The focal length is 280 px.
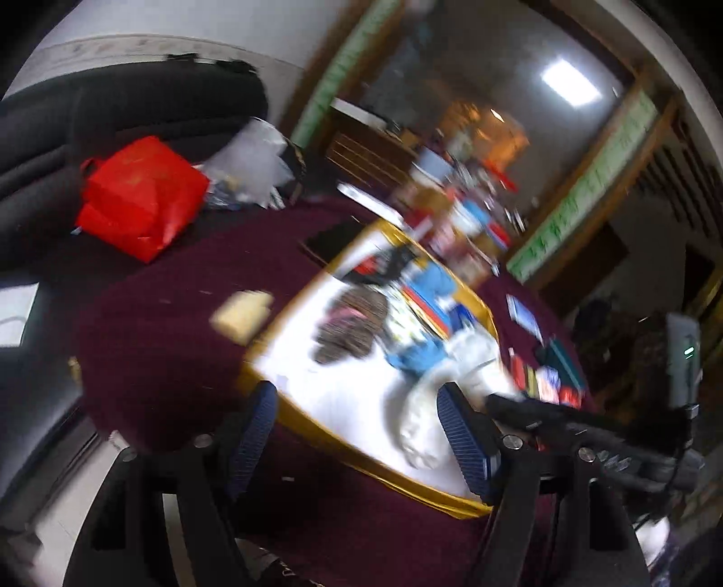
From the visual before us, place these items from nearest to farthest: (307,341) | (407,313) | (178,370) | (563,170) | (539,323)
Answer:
(178,370)
(307,341)
(407,313)
(539,323)
(563,170)

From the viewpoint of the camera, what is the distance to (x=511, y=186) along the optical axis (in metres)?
0.526

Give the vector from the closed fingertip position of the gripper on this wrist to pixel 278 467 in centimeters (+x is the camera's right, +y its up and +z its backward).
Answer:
(-5.1, -6.6, -2.4)

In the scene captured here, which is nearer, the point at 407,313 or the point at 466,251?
the point at 407,313

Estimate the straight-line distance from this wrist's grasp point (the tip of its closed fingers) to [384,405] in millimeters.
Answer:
115

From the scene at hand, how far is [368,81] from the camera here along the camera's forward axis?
1.173 m

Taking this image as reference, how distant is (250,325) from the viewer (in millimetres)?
203

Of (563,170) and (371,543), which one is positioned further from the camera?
(563,170)

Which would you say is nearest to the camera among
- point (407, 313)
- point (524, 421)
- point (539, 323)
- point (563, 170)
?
point (524, 421)

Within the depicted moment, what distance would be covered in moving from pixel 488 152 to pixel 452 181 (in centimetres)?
103.5

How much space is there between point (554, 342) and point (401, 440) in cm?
48.5

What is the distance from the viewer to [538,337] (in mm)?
592

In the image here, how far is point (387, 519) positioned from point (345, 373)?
0.127 m

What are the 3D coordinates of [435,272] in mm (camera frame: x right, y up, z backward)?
(107, 52, -370)

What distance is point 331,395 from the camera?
8.31 inches

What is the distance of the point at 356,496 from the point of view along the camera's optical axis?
16.6 cm

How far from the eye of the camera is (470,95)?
105.8 cm

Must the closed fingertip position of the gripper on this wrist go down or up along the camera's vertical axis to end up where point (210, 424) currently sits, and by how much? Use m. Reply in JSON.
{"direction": "down", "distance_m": 0.038}

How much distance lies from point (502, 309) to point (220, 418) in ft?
1.939

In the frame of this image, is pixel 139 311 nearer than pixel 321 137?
Yes

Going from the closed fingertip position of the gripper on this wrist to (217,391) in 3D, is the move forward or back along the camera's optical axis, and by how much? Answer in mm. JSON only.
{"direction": "forward", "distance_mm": 36}

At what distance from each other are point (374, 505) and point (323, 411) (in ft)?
0.269

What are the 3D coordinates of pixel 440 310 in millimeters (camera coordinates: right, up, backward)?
(111, 0, -359)

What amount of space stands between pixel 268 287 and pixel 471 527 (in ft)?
0.999

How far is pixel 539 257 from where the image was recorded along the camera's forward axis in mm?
1345

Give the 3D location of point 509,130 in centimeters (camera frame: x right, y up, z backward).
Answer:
(80.4, 95.0, -107.2)

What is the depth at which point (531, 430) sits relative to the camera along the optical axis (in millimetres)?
131
